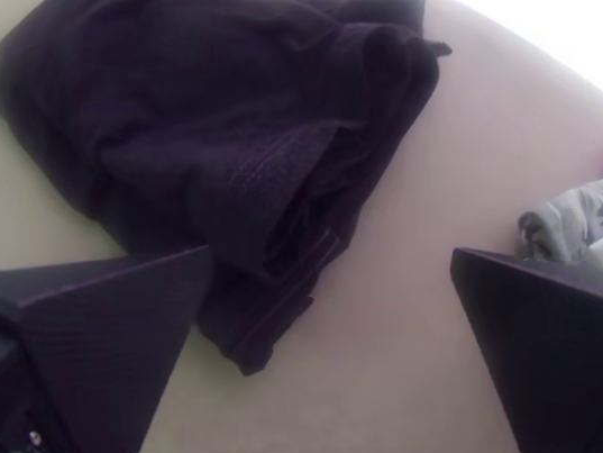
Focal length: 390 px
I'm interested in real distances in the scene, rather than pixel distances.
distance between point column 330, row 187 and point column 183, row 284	11.8 cm
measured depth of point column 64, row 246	21.5 cm
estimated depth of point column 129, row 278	7.0 cm
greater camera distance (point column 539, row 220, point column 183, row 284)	point column 539, row 220
